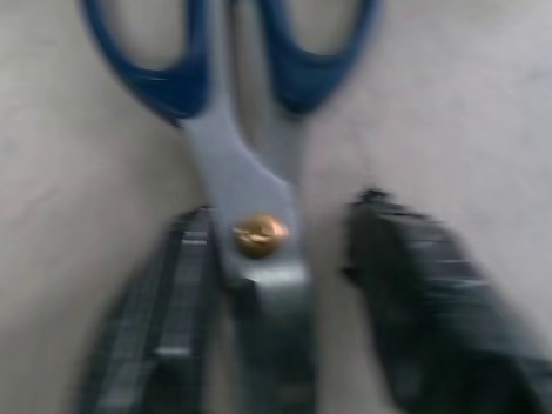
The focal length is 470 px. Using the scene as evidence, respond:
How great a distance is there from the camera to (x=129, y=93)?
0.355ft

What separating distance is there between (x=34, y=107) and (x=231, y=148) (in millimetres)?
51

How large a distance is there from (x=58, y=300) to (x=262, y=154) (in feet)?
0.170

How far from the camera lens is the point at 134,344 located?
6.1 centimetres

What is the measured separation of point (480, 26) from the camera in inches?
4.65

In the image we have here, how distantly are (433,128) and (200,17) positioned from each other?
59 mm

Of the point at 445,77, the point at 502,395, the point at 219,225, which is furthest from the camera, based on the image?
the point at 445,77

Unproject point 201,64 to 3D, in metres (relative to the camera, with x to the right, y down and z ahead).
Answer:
(-0.016, -0.031, 0.098)

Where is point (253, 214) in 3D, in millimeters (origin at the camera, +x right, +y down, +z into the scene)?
(-5, 1, 91)

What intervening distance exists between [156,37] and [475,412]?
0.100m

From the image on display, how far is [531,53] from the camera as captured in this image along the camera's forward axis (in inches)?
4.63

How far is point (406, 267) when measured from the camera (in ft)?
0.241

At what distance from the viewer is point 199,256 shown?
2.99 inches

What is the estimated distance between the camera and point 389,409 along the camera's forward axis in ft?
0.295

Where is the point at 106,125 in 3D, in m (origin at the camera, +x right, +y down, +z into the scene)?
(-0.040, -0.019, 0.106)

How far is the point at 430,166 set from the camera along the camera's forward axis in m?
0.107

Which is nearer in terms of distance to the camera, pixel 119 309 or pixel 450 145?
pixel 119 309

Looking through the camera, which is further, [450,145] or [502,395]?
[450,145]

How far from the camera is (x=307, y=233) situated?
0.101 meters

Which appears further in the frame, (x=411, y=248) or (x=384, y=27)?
(x=384, y=27)

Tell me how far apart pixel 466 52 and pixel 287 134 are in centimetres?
5.1

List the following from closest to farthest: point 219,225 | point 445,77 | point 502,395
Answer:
point 502,395 < point 219,225 < point 445,77

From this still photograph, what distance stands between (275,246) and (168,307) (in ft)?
0.096
